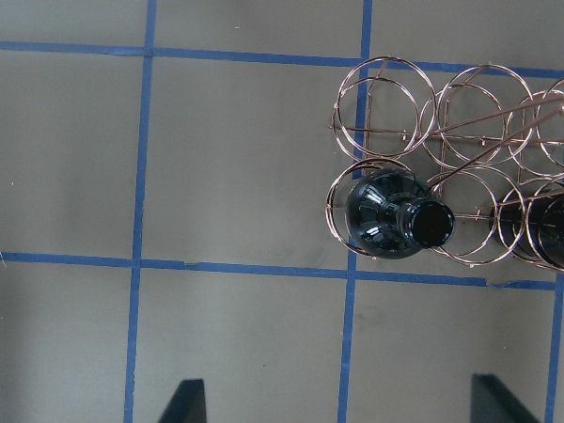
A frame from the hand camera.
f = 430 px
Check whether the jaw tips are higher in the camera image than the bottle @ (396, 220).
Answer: No.
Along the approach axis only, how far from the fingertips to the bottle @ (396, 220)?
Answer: About 12.5 centimeters, forward only.
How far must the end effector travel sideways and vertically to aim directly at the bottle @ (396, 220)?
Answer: Move the gripper 4.8 centimeters to the right and 5.1 centimeters up.
